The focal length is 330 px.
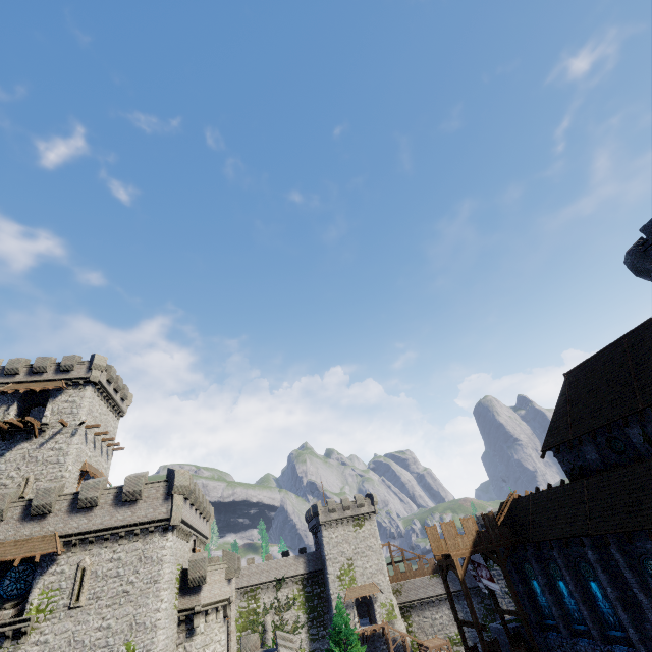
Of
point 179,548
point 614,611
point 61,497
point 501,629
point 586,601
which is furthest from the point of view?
point 501,629

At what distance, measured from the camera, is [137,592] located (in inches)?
896

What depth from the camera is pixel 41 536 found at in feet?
76.6

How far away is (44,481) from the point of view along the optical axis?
98.9 ft

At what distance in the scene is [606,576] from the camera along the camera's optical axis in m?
21.0

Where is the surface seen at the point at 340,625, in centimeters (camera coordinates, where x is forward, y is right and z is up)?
(3503, 159, -3213)

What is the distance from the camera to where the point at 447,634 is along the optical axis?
49.9 meters

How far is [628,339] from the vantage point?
80.4 ft

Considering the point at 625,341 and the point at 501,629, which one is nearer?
the point at 625,341

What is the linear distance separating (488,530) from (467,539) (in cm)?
217

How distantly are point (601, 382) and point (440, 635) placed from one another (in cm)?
4972

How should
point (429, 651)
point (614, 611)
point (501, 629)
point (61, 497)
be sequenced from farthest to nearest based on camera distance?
1. point (429, 651)
2. point (501, 629)
3. point (61, 497)
4. point (614, 611)

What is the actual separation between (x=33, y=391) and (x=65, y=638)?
24.2 metres

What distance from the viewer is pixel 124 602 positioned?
22.3 m

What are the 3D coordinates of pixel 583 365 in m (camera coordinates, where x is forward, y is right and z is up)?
(28.02, 22.11, -3.37)

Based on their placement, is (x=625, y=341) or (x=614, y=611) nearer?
(x=614, y=611)

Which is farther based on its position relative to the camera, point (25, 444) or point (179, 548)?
point (25, 444)

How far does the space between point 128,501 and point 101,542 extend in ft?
9.55

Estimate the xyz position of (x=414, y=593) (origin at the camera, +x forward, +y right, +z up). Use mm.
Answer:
(52594, 14217, -43143)

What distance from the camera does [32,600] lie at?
21547 millimetres

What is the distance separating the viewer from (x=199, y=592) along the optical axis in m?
26.5

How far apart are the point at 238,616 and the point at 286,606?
281 inches

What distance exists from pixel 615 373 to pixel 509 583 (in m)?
18.0
